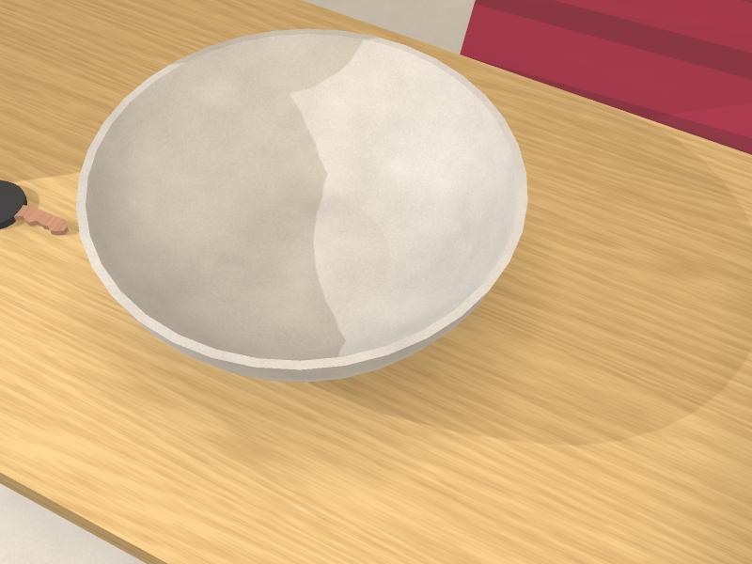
1. Of the bowl at (302,203) and the spot at (281,444), is the latter farther from the camera? (yes/no)
No
2. Which one is closer to the lens, the spot at (375,267) or the spot at (419,44), in this image?
The spot at (375,267)
3. What's the camera's distance to the spot at (586,117)? No need to be exact.
About 0.39 metres
4. i need the depth for the spot at (555,151)
No need to be exact.
About 0.38 metres
5. camera to the spot at (49,115) distance pls
No need to be exact.
About 0.38 metres
6. What's the camera's distance to the spot at (623,254)? No need to be exact.
About 0.35 metres
